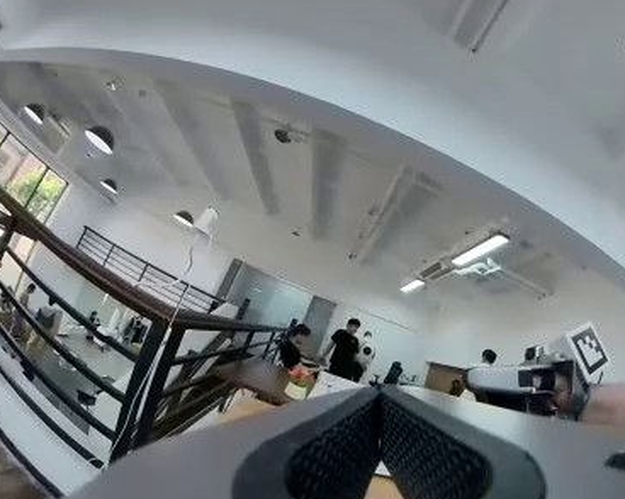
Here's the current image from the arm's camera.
Point [185, 67] is how far from the camera (feet)?
4 ft.

Is point [495, 204] or is point [452, 375] the farther one from the camera?
Point [452, 375].

What is the distance between the camera and point [396, 94] (feet)?
4 ft.

What's the camera depth reading for point [423, 89] (feet)?
4 ft.

please estimate depth for point [535, 126]
(Unit: feet)
4 ft.

